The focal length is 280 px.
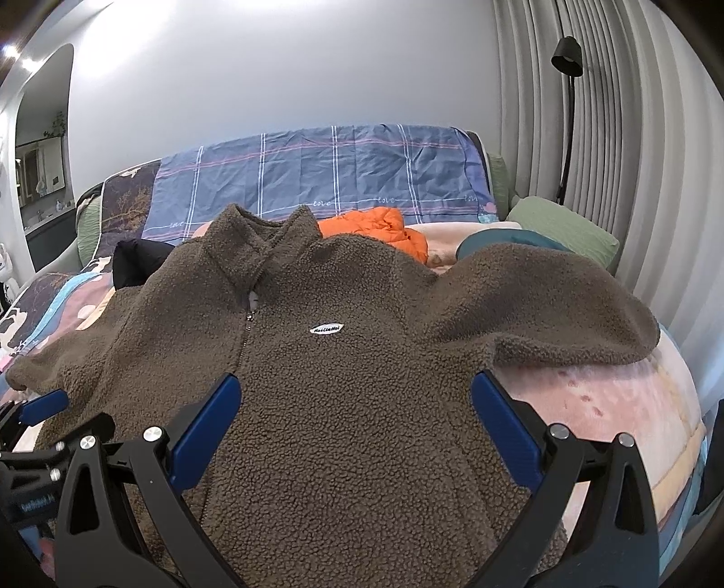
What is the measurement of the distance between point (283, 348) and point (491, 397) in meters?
0.26

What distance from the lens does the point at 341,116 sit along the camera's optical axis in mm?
1106

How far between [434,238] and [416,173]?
494mm

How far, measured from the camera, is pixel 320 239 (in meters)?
0.41

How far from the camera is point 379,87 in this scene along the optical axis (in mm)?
1062

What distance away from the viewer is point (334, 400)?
25.2cm

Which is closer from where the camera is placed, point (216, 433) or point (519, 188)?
point (216, 433)

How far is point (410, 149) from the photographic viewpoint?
3.453 ft

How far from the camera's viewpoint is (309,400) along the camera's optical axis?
0.826 feet

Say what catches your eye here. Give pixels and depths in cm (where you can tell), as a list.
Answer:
- bed (633, 406)
- black floor lamp (567, 58)
- orange garment (384, 226): 49.3 cm
- small white oval chest label (327, 329): 34.1 cm
- blue plaid sheet (317, 176): 102.7 cm

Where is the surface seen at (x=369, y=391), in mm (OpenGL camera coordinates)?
(10, -91, -255)

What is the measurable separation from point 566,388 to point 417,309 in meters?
0.21

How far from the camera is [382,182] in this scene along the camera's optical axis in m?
1.04

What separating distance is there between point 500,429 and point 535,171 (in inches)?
55.86

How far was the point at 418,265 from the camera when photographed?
0.41 meters

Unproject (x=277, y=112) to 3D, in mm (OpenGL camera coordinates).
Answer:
(-374, 850, -1057)

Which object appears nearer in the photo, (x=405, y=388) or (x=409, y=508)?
(x=409, y=508)

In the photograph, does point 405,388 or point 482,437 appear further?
point 405,388
